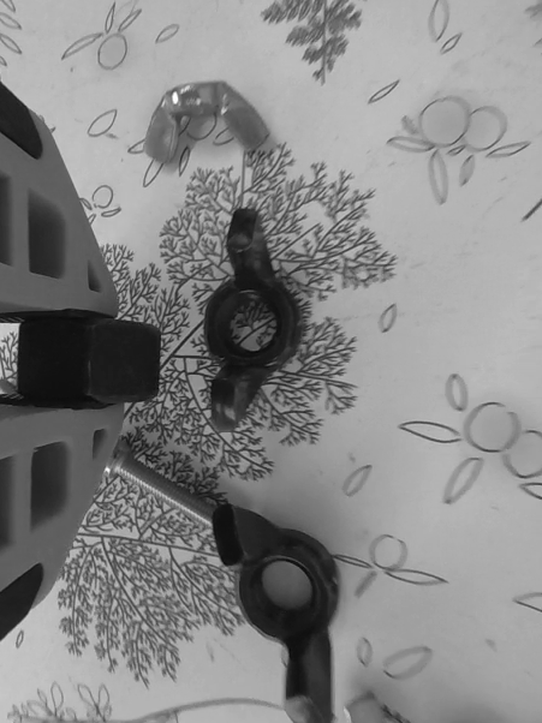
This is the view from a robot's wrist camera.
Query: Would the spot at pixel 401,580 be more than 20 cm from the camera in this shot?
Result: no
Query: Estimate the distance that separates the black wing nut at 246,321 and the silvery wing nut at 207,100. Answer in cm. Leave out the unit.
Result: 5.0
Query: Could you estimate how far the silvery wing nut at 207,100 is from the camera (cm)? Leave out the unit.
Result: 10.3
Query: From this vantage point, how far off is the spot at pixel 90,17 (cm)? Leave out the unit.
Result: 11.4
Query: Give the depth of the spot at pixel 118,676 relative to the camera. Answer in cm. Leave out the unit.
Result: 10.5
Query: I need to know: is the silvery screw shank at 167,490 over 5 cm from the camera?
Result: yes
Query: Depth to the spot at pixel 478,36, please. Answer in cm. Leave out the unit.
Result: 9.4
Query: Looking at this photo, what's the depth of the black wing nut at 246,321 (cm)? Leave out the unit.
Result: 10.1
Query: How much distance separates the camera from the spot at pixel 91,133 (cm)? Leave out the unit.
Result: 11.3
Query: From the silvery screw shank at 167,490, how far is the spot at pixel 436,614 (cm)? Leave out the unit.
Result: 5.8
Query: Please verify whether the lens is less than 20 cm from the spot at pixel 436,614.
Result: yes
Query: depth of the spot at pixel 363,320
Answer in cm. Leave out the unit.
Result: 9.6
